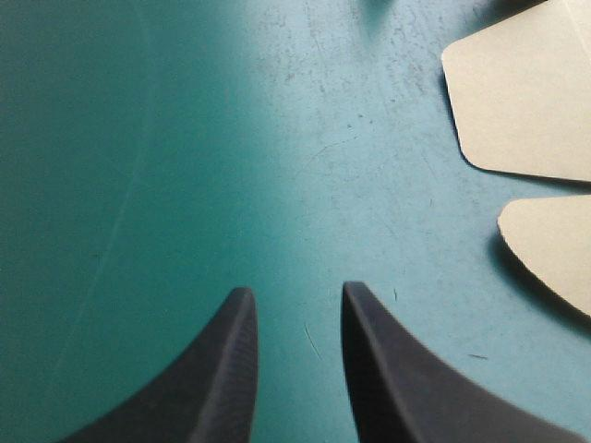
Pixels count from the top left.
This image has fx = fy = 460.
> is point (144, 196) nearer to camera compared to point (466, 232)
No.
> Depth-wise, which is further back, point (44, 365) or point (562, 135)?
Point (562, 135).
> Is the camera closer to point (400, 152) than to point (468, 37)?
Yes.
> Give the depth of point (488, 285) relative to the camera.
10 inches.
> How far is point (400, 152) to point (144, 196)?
7 inches.
